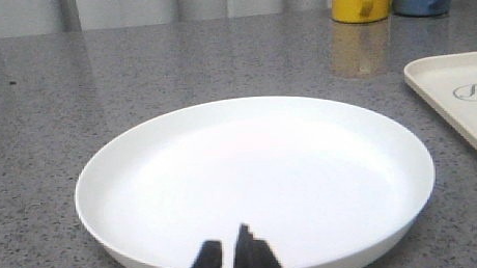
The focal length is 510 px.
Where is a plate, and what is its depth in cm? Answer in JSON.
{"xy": [327, 178], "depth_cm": 28.7}
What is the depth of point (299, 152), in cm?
31.9
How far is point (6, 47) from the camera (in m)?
0.645
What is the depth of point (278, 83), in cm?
44.4
